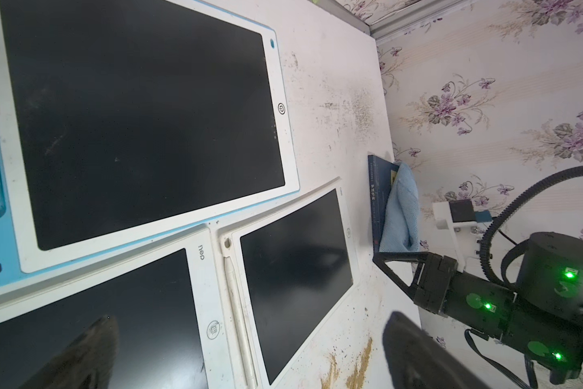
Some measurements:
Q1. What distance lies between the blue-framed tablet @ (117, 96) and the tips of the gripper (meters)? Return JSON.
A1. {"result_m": 0.171}

